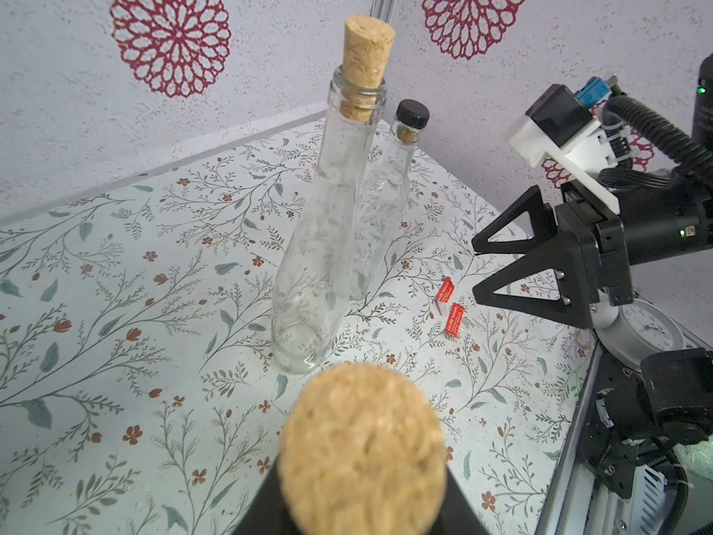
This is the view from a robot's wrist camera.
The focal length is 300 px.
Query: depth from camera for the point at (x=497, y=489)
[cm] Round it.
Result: About 35 centimetres
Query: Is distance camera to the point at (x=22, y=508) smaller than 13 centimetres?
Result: No
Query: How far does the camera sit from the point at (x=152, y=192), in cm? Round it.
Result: About 47 centimetres
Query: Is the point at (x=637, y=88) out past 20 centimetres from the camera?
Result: Yes
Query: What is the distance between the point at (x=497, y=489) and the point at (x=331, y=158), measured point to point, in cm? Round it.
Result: About 40 centimetres
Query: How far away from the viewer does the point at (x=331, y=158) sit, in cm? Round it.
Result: About 16 centimetres
